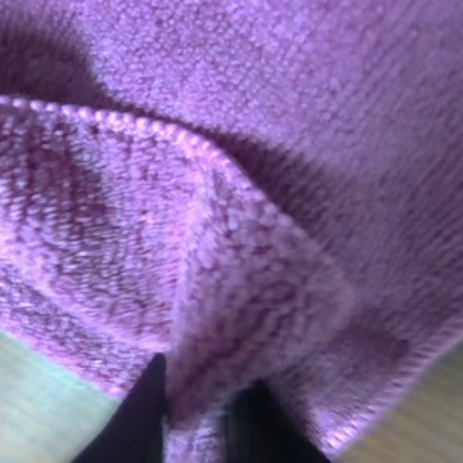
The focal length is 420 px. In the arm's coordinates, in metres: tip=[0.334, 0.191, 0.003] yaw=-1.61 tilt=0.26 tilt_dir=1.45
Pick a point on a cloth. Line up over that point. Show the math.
Cloth: at (263, 185)
Where the gripper would land: (193, 382)
Offset right in the image: about 0.011 m
Offset up in the image: about 0.043 m
Image right, in the arm's axes = (cos(yaw), sin(yaw)) = (cos(-1.61), sin(-1.61)) = (-0.039, -0.999)
Image up, in the arm's axes = (-sin(yaw), cos(yaw)) = (0.999, -0.039)
Move = offset right * image right + offset up * image up = 0.011 * (-0.039, -0.999) + 0.043 * (0.999, -0.039) = (0.043, -0.013) m
New position = tip + move = (0.334, 0.191) + (0.043, -0.013) = (0.377, 0.178) m
Length of the move = sqrt(0.043^2 + (-0.013)^2) = 0.045 m
Already lined up (within 0.02 m)? 0.045 >= 0.02, so no
